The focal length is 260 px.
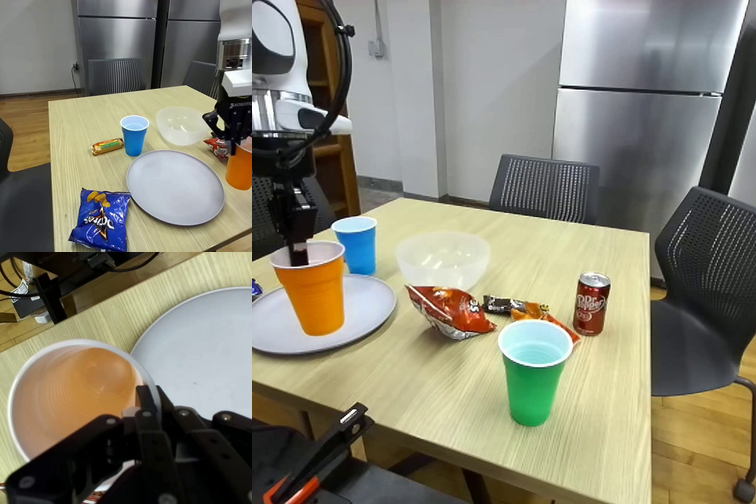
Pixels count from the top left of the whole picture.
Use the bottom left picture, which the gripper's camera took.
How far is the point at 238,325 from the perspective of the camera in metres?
0.31

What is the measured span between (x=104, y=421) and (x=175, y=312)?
22.8cm

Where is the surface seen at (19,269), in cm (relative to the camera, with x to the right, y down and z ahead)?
(-43.4, -44.1, 101.1)

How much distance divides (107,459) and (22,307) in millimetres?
1014

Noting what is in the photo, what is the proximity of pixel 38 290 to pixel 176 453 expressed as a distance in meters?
0.93

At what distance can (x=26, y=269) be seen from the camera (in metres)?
0.93

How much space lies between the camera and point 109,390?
0.27m

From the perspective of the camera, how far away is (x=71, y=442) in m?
0.10

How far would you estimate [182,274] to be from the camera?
0.30 meters

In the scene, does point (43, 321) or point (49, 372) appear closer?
point (49, 372)

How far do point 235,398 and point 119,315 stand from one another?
178 mm

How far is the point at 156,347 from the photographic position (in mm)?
324

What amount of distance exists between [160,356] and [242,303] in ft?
0.36

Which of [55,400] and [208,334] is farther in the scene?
[208,334]

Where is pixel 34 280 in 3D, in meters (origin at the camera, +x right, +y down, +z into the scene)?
(-0.327, -0.348, 0.894)

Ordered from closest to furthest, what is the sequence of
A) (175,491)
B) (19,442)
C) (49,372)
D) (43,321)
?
(175,491)
(19,442)
(49,372)
(43,321)

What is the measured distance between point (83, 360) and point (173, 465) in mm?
181

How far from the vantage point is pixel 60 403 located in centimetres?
22.3

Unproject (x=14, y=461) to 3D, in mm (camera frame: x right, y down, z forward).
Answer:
(-169, 126, 374)

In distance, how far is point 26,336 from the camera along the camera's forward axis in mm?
1143

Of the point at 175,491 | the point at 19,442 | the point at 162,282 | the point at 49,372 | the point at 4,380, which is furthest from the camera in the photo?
the point at 4,380

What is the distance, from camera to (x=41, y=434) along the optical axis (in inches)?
7.47

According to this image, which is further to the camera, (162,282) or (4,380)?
(4,380)
